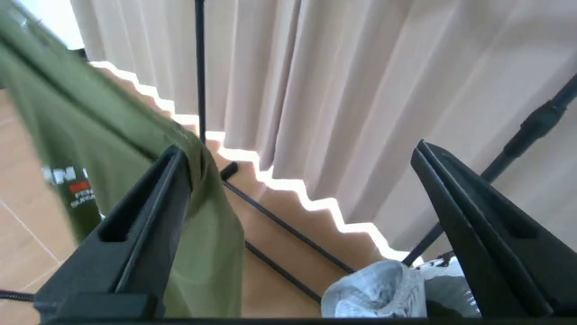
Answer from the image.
**Question:** does the surface at (366, 157) sit further than 1800 mm away from the lens
**Answer:** nope

**Question:** Depth to the surface at (359, 185), please. Answer in a sentence.
**Answer:** It's roughly 1066 mm from the lens.

**Question:** Give the depth of the surface at (224, 146) relative to the camera. Tell me briefly.
**Answer:** Approximately 1284 mm.

**Question:** Please tell me the depth of the surface at (303, 162) as seen from the camera. Answer in a sentence.
**Answer:** I'd estimate 1143 mm.

